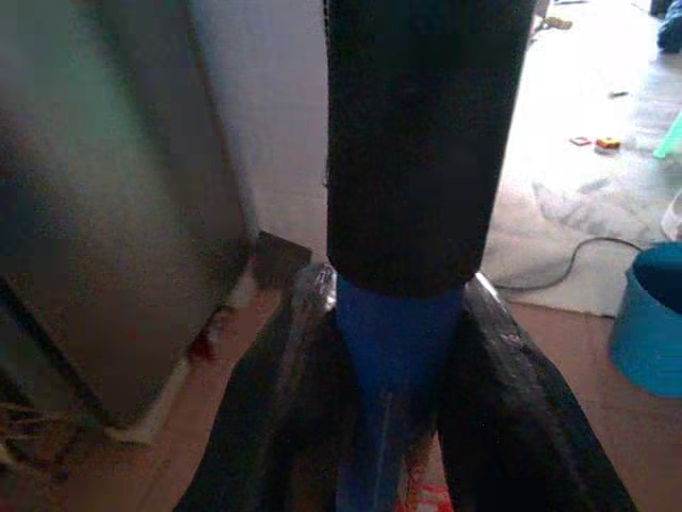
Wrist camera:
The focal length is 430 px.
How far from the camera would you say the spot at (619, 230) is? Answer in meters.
1.290 meters

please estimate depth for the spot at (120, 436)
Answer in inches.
33.9 inches

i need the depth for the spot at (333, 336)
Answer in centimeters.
6.7 centimeters

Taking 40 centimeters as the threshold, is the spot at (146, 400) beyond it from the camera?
Yes

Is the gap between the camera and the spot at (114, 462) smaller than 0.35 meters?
No

